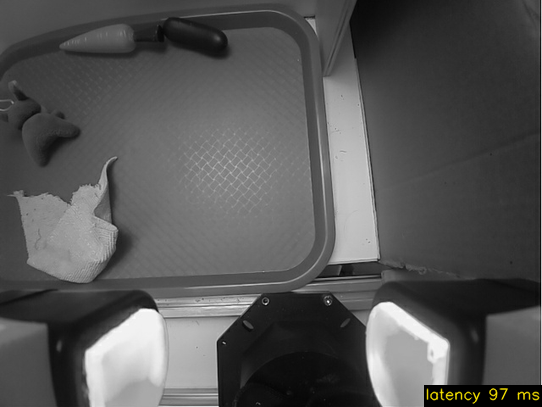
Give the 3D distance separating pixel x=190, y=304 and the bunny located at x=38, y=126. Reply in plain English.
23.7 cm
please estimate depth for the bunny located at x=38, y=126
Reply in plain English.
Estimated at 26.6 cm.
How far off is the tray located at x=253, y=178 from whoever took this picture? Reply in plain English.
The depth is 28.8 cm.
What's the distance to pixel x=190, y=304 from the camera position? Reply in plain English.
Roughly 28.1 cm.
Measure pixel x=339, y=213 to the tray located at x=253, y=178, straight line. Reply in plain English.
They're about 9.4 cm apart.
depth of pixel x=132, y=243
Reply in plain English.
Around 28.4 cm.
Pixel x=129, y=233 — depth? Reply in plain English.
Pixel x=129, y=233 sits about 28.5 cm away.
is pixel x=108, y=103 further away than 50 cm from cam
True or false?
false
